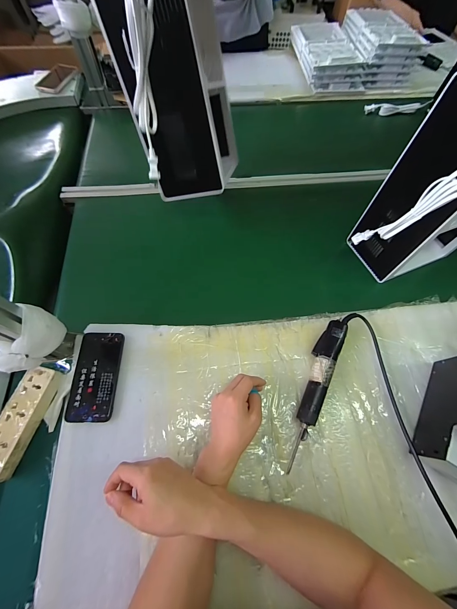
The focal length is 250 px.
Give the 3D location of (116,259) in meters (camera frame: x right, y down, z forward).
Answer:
(-0.319, -0.129, 0.712)

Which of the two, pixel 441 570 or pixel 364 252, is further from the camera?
pixel 364 252

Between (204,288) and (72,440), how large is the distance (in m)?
0.541

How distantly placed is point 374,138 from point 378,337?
2.824 ft

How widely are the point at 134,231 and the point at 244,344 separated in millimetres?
485

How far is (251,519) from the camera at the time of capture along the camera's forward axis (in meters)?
0.312

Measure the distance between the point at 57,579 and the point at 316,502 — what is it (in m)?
0.386

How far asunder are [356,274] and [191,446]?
1.866ft

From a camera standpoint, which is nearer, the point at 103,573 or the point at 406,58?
the point at 103,573

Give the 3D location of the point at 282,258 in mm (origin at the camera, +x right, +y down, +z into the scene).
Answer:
(166, -144, 779)

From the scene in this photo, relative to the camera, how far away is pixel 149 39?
1.108 feet

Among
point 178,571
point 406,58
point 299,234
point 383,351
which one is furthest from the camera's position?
point 406,58

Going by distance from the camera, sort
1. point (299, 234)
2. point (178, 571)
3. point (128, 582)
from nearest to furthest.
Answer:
1. point (178, 571)
2. point (128, 582)
3. point (299, 234)

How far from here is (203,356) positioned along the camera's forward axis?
1.589 feet

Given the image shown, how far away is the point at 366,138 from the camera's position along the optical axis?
96.6cm

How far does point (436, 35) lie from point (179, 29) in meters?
1.584

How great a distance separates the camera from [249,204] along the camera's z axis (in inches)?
30.25

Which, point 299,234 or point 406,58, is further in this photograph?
point 406,58

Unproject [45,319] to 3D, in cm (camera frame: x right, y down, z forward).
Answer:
(-28.6, 2.3, 39.3)

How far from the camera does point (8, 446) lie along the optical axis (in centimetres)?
38.9

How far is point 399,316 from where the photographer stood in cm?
52.8

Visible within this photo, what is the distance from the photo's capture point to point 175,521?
29.4 centimetres

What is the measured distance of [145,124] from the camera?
0.383 meters
